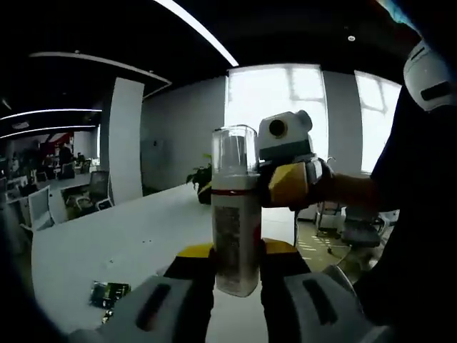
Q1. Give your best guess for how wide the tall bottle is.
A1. Something like 3.1 centimeters.

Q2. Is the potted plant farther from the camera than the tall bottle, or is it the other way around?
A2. The potted plant, by depth.

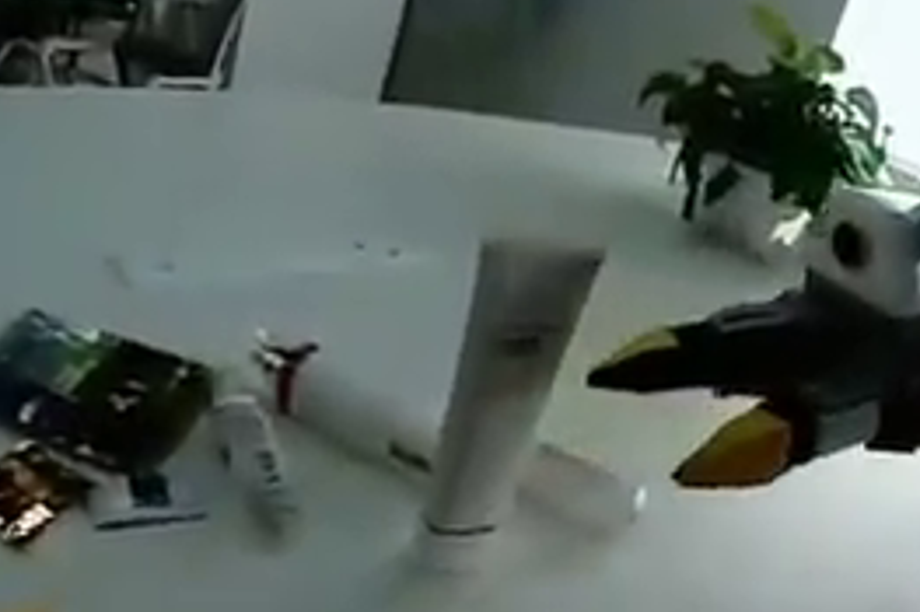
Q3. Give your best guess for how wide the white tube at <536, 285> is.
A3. Something like 4.2 centimeters.

